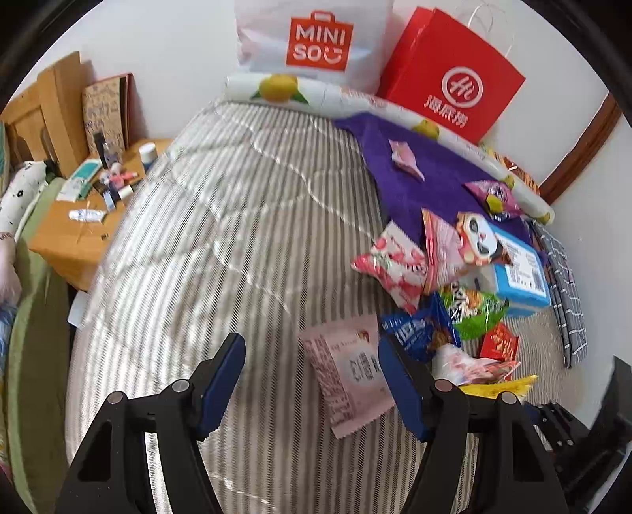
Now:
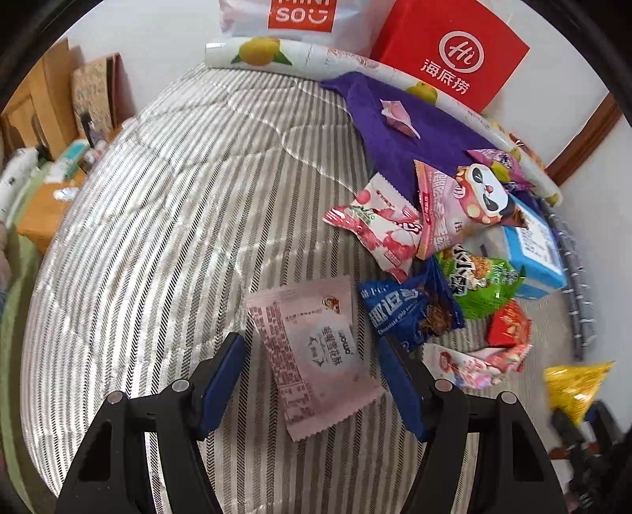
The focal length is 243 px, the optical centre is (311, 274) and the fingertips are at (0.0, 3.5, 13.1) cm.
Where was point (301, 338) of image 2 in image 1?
[344, 362]
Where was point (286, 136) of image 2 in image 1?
[311, 183]
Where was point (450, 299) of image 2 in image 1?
[450, 326]
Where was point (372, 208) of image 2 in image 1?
[388, 253]
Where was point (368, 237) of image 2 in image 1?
[386, 280]
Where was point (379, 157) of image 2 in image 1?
[392, 207]
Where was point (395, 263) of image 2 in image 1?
[407, 299]
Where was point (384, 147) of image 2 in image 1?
[397, 198]
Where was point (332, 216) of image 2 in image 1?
[359, 263]
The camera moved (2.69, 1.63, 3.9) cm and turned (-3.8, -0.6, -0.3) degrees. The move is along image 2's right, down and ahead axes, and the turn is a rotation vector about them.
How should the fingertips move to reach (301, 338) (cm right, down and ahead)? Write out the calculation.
In image 1: (344, 362)
Lens distortion: small
With the camera's turn undone = (344, 362) rotated by (3.8, 0.6, 0.3) degrees = (345, 344)
Parallax in x = 345 - 301 = 44 px
Pixels from centre = 345 - 311 = 34 px
Depth = (focal length * move right - pixels from centre * move ahead) / parallax = (243 * 2.69 - 34 * 3.9) / 44 = (653.67 - 132.6) / 44 = 521.07 / 44 = 11.8 cm
Right of the camera = (x - centre x) * depth / focal length = (301 - 311) * 11.8 / 243 = -0.5 cm
Down from the camera = (y - centre y) * depth / focal length = (338 - 274) * 11.8 / 243 = 3.1 cm
From the fingertips = (right, down, depth) - fingertips = (-0.5, 3.1, 11.8) - (0.0, 3.5, 13.1) = (-0.5, -0.4, -1.3) cm
If I closed now, would that point be between the fingertips? yes
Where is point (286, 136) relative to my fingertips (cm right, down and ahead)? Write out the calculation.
In image 1: (311, 183)
Lens distortion: too large to triangulate
Depth: about 20.1 cm
Right of the camera: about -2.4 cm
Down from the camera: about -13.0 cm
From the fingertips = (right, down, depth) - fingertips = (-2.4, -13.0, 20.1) - (0.0, 3.5, 13.1) = (-2.4, -16.5, 7.0) cm
If I closed now, would that point be between the fingertips? no
